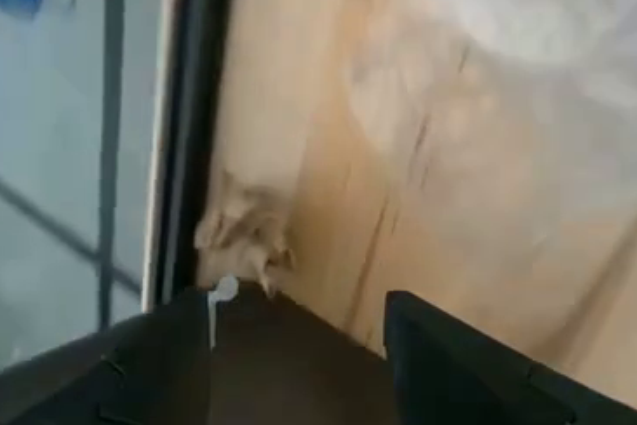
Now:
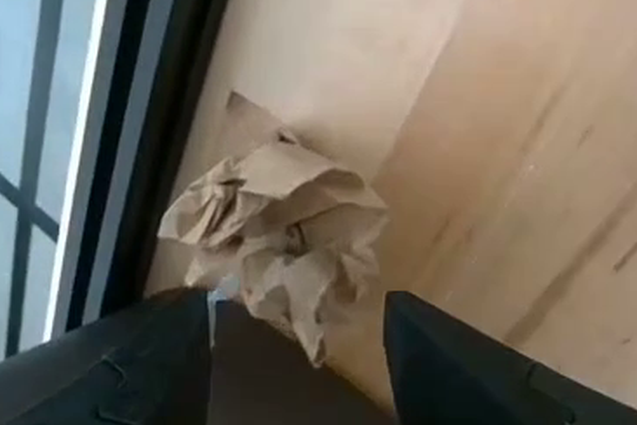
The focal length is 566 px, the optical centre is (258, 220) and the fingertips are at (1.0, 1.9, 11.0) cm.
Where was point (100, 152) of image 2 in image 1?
[162, 214]
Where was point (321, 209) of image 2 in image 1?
[261, 223]
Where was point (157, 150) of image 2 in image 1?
[191, 207]
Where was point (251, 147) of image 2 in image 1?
[232, 198]
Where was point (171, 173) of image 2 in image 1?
[200, 218]
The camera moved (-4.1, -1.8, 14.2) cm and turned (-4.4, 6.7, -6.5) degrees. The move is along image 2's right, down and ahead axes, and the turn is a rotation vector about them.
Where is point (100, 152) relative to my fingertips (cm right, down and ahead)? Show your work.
In image 1: (162, 214)
Lens distortion: small
With the camera's turn undone = (162, 214) rotated by (4.4, -6.7, 6.5) degrees = (96, 155)
Disparity in x = 96 − 100 = -4 px, too small to triangulate
Estimated depth ≈ 15.4 cm
Right of the camera = (x − centre x) × depth ÷ focal length = (100 − 258) × 15.4 ÷ 566 = -4.3 cm
Down from the camera = (y − centre y) × depth ÷ focal length = (152 − 220) × 15.4 ÷ 566 = -1.9 cm
From the fingertips = (right, down, depth) − fingertips = (-4.3, -1.9, 15.4) − (1.0, 1.9, 11.0) = (-5.3, -3.8, 4.4) cm
Is that point where the fingertips would close? no
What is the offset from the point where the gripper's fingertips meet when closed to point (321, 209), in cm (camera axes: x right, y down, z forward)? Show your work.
In image 1: (261, 223)
Lens distortion: small
With the camera's turn undone = (261, 223) rotated by (4.4, -6.7, 6.5) degrees = (197, 176)
Disparity in x = 197 − 321 = -124 px
Pixels from centre = 197 − 258 = -61 px
Depth = (focal length × move right − pixels from centre × move ahead) ÷ disparity = (566 × (-4.1) − (-61) × 14.2) ÷ (-124) = (-2320.6 − (-866.2)) ÷ (-124) = -1454.4 ÷ (-124) = 11.7 cm
Right of the camera = (x − centre x) × depth ÷ focal length = (321 − 258) × 11.7 ÷ 566 = 1.3 cm
Down from the camera = (y − centre y) × depth ÷ focal length = (209 − 220) × 11.7 ÷ 566 = -0.2 cm
From the fingertips = (right, down, depth) − fingertips = (1.3, -0.2, 11.7) − (1.0, 1.9, 11.0) = (0.3, -2.1, 0.7) cm
Is that point where the fingertips would close? maybe
